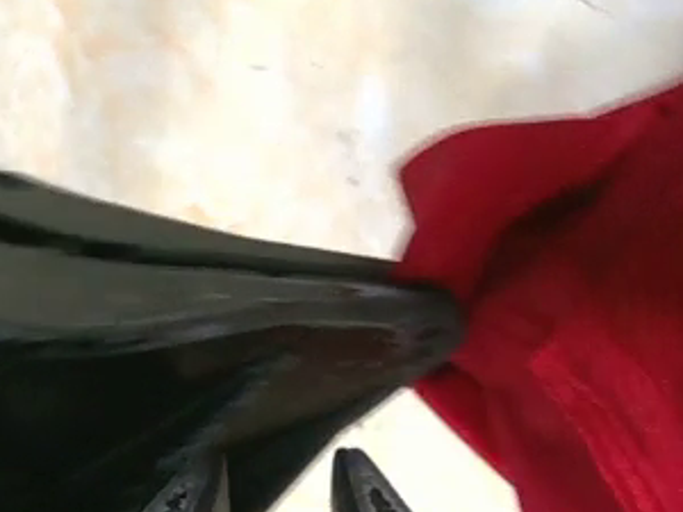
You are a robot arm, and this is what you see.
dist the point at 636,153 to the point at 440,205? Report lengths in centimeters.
Approx. 3.4 cm

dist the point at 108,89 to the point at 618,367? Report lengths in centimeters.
Approx. 21.3 cm

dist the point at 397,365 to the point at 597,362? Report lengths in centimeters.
Approx. 3.2 cm

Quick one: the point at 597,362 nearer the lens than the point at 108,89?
Yes

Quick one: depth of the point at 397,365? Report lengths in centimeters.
Approx. 16.5 cm

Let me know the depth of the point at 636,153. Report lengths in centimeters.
Approx. 14.9 cm

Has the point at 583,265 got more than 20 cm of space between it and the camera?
No

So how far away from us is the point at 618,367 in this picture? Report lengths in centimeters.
Approx. 15.4 cm

